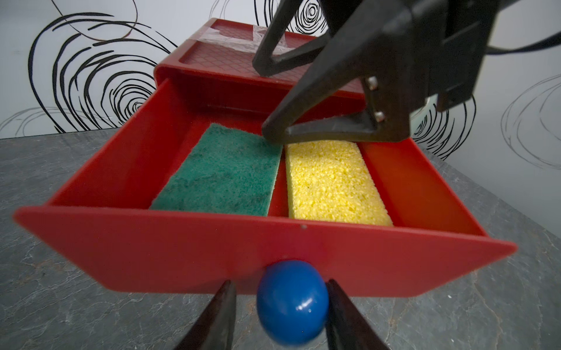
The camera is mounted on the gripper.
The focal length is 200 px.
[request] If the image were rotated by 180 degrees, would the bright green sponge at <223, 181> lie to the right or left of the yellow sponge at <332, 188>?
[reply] right
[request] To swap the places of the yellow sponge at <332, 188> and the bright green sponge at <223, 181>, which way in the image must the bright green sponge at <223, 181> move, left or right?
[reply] right
